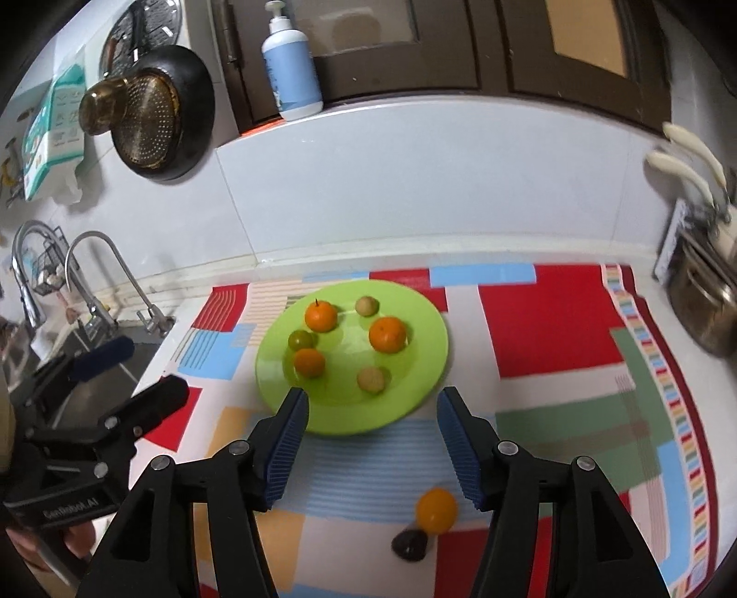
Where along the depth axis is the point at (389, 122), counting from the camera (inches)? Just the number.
10.7
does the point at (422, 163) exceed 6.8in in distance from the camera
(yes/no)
Yes.
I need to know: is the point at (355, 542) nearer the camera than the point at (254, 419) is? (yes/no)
Yes.
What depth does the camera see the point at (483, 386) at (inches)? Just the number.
10.3
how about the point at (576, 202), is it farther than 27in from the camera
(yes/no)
No.
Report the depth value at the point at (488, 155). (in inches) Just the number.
11.2
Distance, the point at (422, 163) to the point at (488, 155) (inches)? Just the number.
3.3
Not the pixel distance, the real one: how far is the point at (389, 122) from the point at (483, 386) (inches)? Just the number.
12.2
